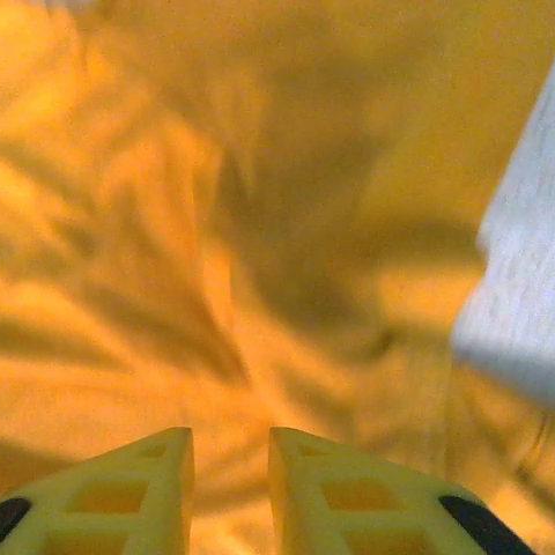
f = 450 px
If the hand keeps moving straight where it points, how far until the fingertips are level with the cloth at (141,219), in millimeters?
102 mm.
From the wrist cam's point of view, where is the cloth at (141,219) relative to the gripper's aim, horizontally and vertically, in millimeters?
34 mm left and 16 mm up.
